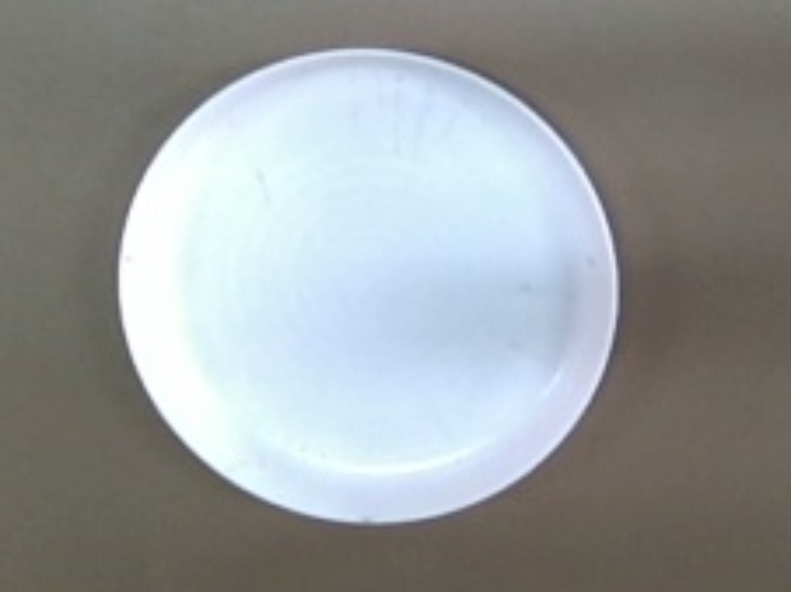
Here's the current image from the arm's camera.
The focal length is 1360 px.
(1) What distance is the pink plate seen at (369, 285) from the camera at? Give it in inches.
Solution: 20.4 in
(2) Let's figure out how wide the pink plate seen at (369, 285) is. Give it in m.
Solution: 0.185 m
